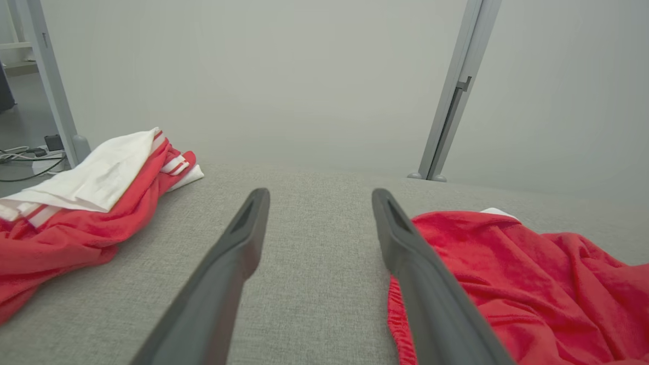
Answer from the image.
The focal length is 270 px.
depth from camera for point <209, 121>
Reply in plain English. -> That's 27.9 inches.
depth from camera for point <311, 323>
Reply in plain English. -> That's 7.9 inches.
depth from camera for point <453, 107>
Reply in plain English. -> That's 26.0 inches.
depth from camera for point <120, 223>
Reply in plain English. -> That's 9.1 inches.
